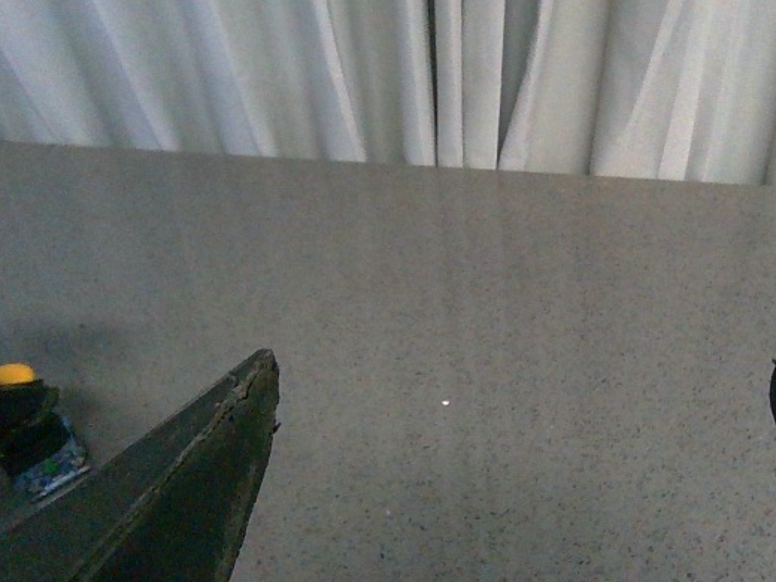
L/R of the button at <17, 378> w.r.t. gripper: left
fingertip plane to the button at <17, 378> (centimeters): 16.7
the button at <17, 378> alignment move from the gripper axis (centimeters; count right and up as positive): (-26.4, -16.2)
